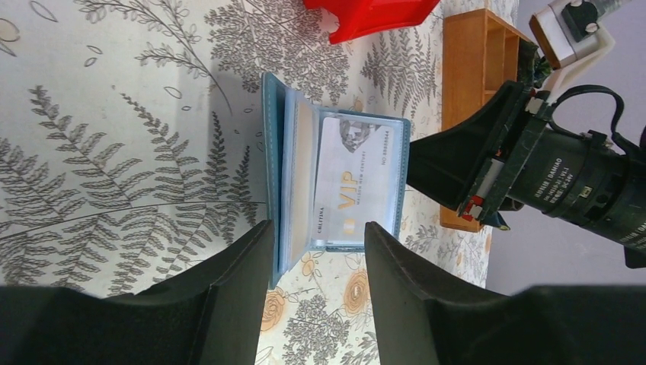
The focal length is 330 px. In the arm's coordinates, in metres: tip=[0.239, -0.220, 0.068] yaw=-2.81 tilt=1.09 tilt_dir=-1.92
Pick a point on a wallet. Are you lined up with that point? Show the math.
Wallet: pixel (335, 150)
Spot straight below the gripper: (237, 210)
Gap right in the picture ≈ 0.032 m
Gap up in the picture ≈ 0.034 m
Picture right, in the arm's axes = (cos(yaw), sin(yaw)) = (cos(-2.81), sin(-2.81)) = (-0.946, -0.326)
Picture up, in the arm's axes = (-sin(yaw), cos(yaw)) = (0.326, -0.946)
Move = gap right * picture right + gap up * picture up = 0.032 * (-0.946, -0.326) + 0.034 * (0.326, -0.946) = (-0.019, -0.043) m
Target = tip + move = (0.239, -0.220) + (-0.019, -0.043) = (0.220, -0.263) m
Distance to move = sqrt((-0.019)^2 + (-0.043)^2) = 0.047 m
Lined up (within 0.02 m)? 0.047 >= 0.02, so no
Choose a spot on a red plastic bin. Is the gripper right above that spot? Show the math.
Red plastic bin: pixel (369, 17)
Spot straight below the gripper: (237, 210)
Gap right in the picture ≈ 0.074 m
Gap up in the picture ≈ 0.119 m
Picture right, in the arm's axes = (cos(yaw), sin(yaw)) = (cos(-2.81), sin(-2.81)) = (-0.946, -0.326)
Picture up, in the arm's axes = (-sin(yaw), cos(yaw)) = (0.326, -0.946)
Move = gap right * picture right + gap up * picture up = 0.074 * (-0.946, -0.326) + 0.119 * (0.326, -0.946) = (-0.031, -0.137) m
Target = tip + move = (0.239, -0.220) + (-0.031, -0.137) = (0.208, -0.357) m
Distance to move = sqrt((-0.031)^2 + (-0.137)^2) = 0.140 m
Lined up (within 0.02 m)? 0.140 >= 0.02, so no
